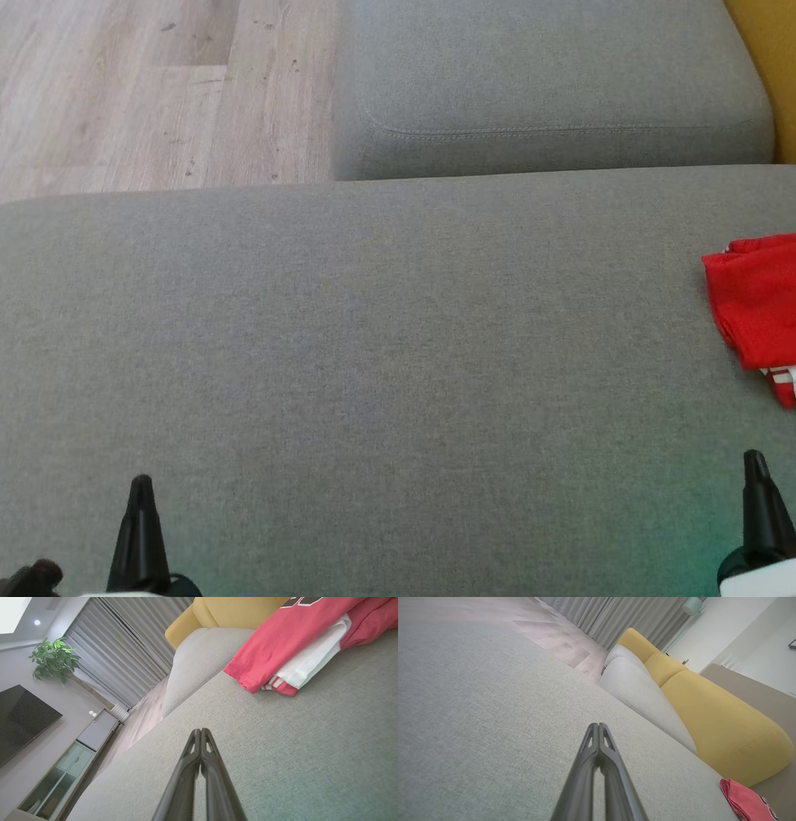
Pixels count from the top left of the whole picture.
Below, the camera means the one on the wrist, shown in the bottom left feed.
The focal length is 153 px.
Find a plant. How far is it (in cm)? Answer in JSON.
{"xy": [53, 659], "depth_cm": 252.1}
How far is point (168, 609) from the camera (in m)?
3.06
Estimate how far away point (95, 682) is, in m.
3.73
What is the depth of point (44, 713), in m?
2.23
